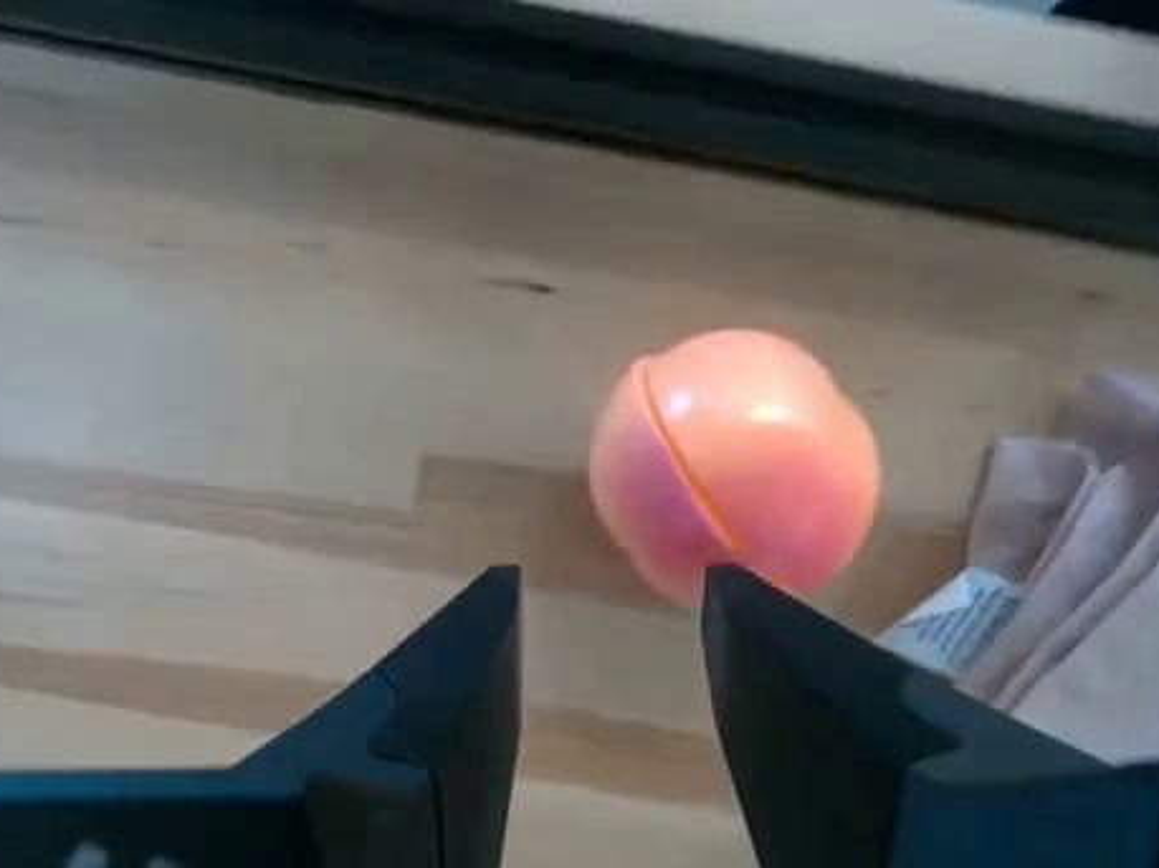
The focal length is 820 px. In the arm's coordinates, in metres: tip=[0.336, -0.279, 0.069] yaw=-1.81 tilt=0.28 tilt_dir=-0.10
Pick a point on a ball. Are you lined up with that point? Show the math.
Ball: at (737, 469)
Going straight down, the gripper lands at: (607, 537)
Gap right in the image: about 0.021 m
Gap up in the image: about 0.014 m
Image right, in the arm's axes = (cos(yaw), sin(yaw)) = (cos(-1.81), sin(-1.81)) = (-0.237, -0.972)
Image up, in the arm's axes = (-sin(yaw), cos(yaw)) = (0.972, -0.237)
Move = gap right * image right + gap up * image up = 0.021 * (-0.237, -0.972) + 0.014 * (0.972, -0.237) = (0.009, -0.024) m
Goal = tip + move = (0.336, -0.279) + (0.009, -0.024) = (0.345, -0.303) m
Distance to move = sqrt(0.009^2 + (-0.024)^2) = 0.026 m
Lined up (within 0.02 m)? 0.026 >= 0.02, so no
